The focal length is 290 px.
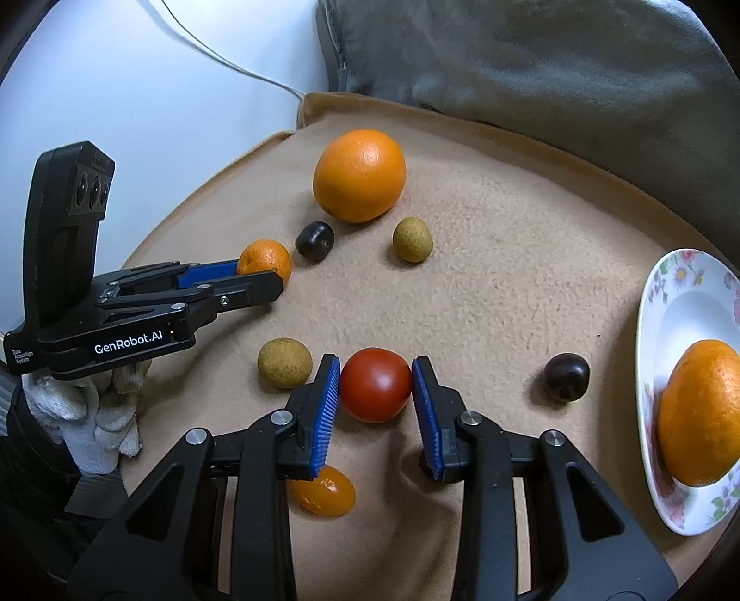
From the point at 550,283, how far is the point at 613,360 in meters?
0.06

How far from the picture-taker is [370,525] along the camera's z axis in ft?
0.33

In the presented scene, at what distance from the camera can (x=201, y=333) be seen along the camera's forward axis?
18.1 cm

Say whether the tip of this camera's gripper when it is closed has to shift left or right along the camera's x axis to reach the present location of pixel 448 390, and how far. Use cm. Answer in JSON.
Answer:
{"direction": "right", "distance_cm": 2.6}

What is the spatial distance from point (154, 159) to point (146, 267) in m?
0.16

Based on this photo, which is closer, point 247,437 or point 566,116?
point 247,437

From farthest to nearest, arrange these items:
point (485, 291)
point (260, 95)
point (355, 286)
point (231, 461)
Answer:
1. point (260, 95)
2. point (355, 286)
3. point (485, 291)
4. point (231, 461)

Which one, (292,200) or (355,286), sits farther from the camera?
(292,200)

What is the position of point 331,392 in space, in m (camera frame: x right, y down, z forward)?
(-0.015, 0.037, 0.101)

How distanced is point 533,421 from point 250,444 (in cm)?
12.1

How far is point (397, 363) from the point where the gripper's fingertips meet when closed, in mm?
18

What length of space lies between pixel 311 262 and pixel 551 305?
0.16 metres

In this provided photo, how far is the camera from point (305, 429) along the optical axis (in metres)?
0.07

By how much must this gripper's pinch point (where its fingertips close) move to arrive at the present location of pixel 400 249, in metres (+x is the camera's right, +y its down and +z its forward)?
(0.016, -0.062, 0.042)

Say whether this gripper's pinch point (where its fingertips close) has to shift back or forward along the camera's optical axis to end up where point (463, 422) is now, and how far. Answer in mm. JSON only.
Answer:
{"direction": "back", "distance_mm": 55}

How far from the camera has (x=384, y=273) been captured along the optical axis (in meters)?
0.18

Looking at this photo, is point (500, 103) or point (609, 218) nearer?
point (609, 218)

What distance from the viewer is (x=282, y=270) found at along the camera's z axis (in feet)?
0.56

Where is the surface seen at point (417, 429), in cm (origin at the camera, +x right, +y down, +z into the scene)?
(2.2, 6.5, 12.2)

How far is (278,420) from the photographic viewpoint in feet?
0.25

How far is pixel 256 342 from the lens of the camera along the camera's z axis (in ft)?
0.55

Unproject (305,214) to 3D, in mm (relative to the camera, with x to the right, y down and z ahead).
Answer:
(-55, -64, 226)

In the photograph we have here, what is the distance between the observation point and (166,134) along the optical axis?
221mm

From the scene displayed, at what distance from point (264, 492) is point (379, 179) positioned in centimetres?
17.5

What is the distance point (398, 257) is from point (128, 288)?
0.595ft

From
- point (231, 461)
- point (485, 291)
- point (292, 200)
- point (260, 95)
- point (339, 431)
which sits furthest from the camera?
point (260, 95)

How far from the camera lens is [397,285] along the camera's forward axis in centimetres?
17.0
